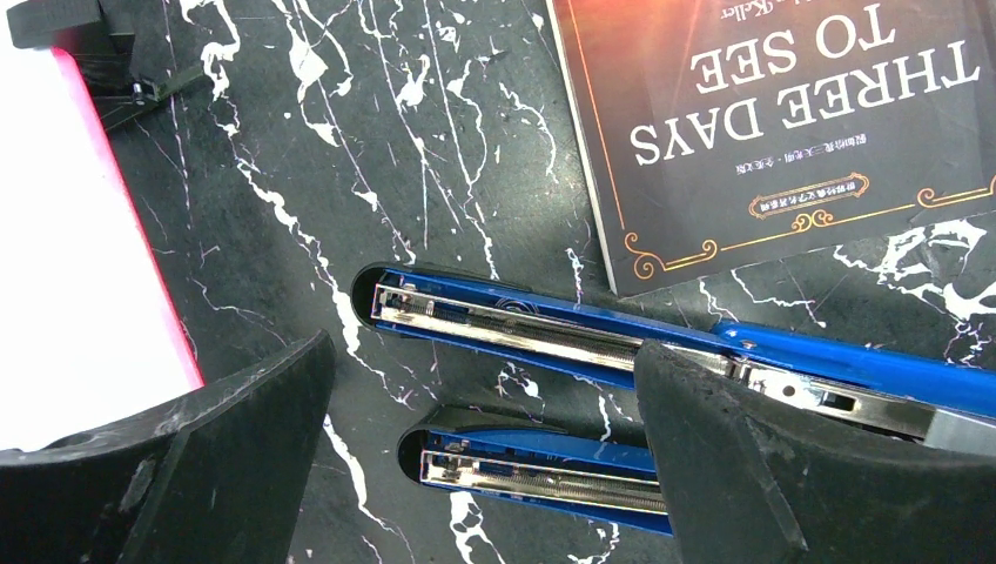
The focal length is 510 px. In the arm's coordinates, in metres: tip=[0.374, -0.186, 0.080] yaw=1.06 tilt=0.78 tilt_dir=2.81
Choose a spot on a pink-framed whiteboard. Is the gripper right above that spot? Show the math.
Pink-framed whiteboard: pixel (71, 270)
Going straight down, the gripper lands at: (500, 324)
Error right in the image ≈ -0.150 m
Error up in the image ≈ 0.020 m
Image right, in the arm's axes = (cos(yaw), sin(yaw)) = (cos(1.06), sin(1.06)) = (0.489, 0.872)
Image up, in the arm's axes = (-sin(yaw), cos(yaw)) = (-0.872, 0.489)
Move = error right × image right + error up × image up = -0.150 × (0.489, 0.872) + 0.020 × (-0.872, 0.489) = (-0.091, -0.121) m
Target = tip + move = (0.374, -0.186) + (-0.091, -0.121) = (0.283, -0.307) m
Distance to move = √((-0.091)² + (-0.121)²) = 0.151 m
Lined up (within 0.02 m)? 0.151 ≥ 0.02, so no
